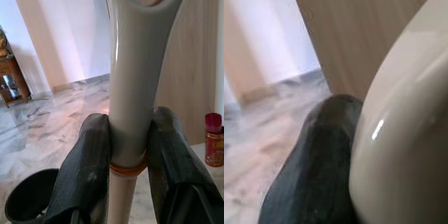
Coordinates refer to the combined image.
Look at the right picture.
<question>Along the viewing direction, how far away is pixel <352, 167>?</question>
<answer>6.0 cm</answer>
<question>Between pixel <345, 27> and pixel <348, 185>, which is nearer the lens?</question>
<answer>pixel <348, 185></answer>
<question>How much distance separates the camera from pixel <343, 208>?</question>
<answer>5.9 cm</answer>
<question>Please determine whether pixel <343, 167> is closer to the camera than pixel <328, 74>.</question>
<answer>yes</answer>
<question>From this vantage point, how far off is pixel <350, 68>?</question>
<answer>100.6 cm</answer>
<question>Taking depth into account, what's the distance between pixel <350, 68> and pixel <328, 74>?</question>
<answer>6.3 cm</answer>
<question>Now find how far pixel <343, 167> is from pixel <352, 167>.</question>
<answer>0.4 cm</answer>
